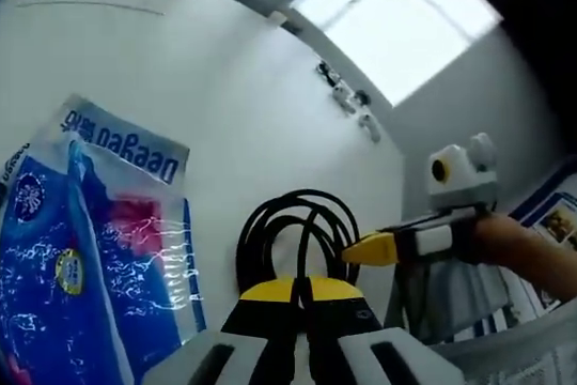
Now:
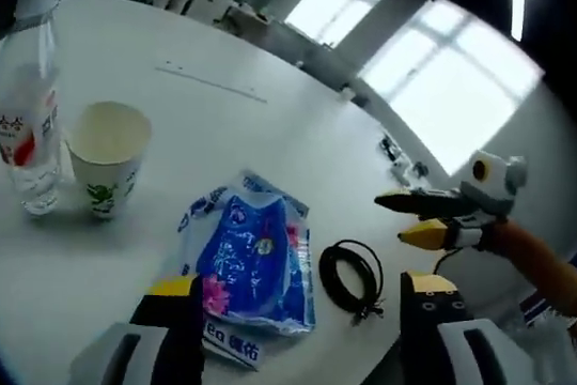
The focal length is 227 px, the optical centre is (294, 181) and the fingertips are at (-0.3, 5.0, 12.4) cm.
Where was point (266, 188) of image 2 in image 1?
[102, 126]
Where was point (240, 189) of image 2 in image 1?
[51, 138]
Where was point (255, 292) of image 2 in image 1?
[85, 383]
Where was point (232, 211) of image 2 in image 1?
[18, 194]
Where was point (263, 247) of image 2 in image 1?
[71, 275]
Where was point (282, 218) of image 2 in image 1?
[91, 193]
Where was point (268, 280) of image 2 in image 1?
[95, 358]
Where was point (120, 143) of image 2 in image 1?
out of view
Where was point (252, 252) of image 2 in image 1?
[52, 294]
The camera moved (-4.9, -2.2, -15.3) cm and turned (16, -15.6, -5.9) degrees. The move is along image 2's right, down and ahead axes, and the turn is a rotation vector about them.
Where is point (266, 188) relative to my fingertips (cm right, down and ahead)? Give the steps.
Same point in image 1: (102, 126)
Lens distortion: too large to triangulate
Depth by eye ≈ 28.6 cm
Right of the camera = (x − centre x) × depth ÷ focal length = (266 − 294) × 28.6 ÷ 227 = -3.5 cm
Down from the camera = (y − centre y) × depth ÷ focal length = (188 − 181) × 28.6 ÷ 227 = 0.9 cm
From the fingertips = (right, down, depth) − fingertips = (-3.5, 0.9, 28.6) − (-0.3, 5.0, 12.4) = (-3.2, -4.1, 16.2) cm
Between the fingers? no
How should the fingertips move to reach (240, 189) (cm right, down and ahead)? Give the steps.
Same point in image 1: (51, 138)
Lens distortion: too large to triangulate
Depth by eye ≈ 26.8 cm
Right of the camera ≈ -6.5 cm
Down from the camera ≈ 1.1 cm
From the fingertips = (right, down, depth) − fingertips = (-6.5, 1.1, 26.8) − (-0.3, 5.0, 12.4) = (-6.2, -3.9, 14.4) cm
Between the fingers? no
